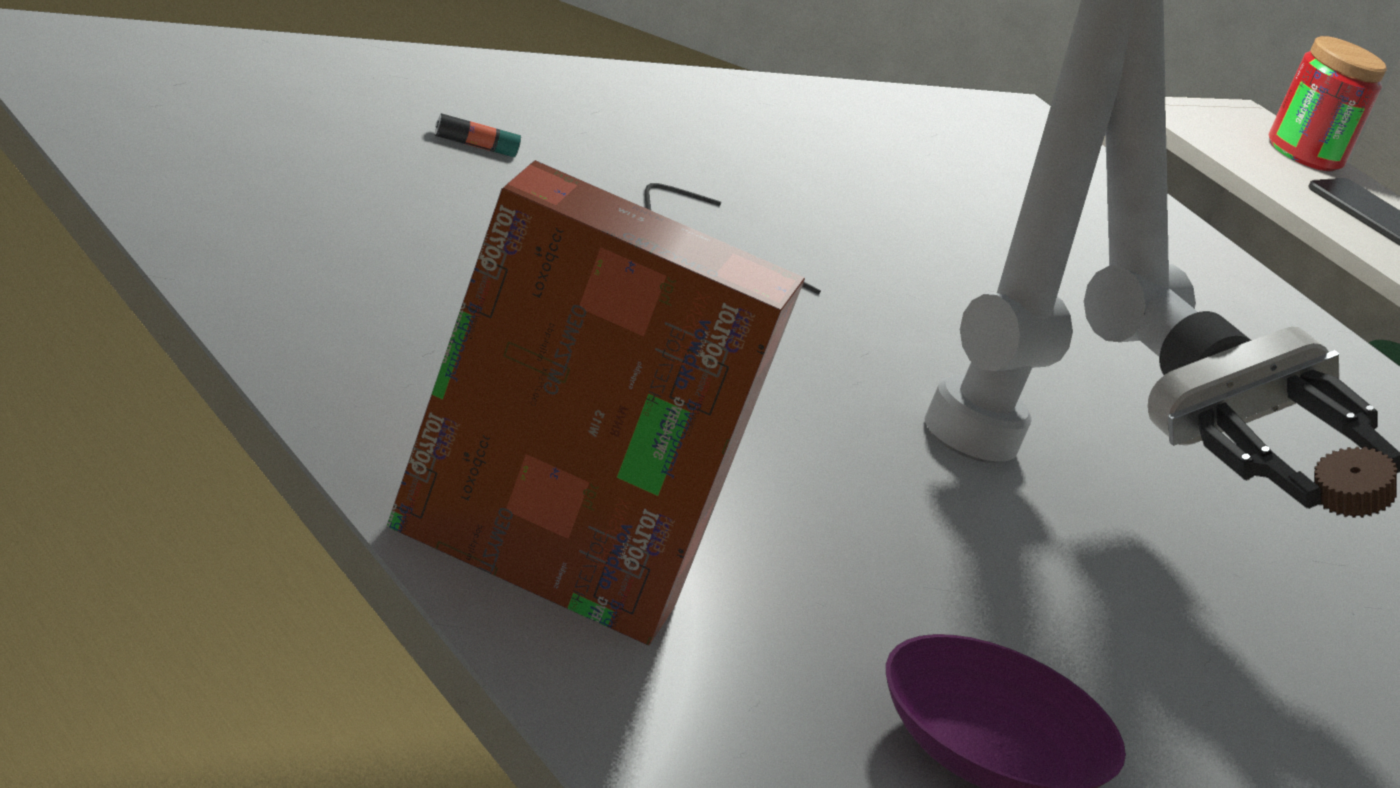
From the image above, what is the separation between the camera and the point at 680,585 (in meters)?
1.70

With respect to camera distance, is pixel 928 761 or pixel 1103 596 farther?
pixel 1103 596

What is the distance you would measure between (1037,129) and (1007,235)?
31.8cm

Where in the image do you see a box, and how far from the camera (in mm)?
[592, 399], 1626 mm

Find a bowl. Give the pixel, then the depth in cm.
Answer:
(1001, 715), 172.8 cm

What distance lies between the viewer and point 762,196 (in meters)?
2.37

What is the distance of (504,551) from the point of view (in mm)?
1673

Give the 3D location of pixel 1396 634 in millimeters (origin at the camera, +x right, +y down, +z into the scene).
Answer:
(489, 169, 2036)

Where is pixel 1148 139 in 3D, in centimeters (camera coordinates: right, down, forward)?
(30.8, -17.5, 198.9)

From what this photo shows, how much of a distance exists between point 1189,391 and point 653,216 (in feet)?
1.53

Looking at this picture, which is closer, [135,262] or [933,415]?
[135,262]

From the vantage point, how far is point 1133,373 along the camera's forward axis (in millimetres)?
2302

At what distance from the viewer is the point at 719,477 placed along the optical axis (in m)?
1.64

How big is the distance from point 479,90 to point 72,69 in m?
0.37

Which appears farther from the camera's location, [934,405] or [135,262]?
[934,405]

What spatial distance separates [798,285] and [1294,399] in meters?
0.48

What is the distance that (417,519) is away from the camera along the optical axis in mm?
1681

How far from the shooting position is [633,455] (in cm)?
163.1

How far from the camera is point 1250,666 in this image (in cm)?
191.3
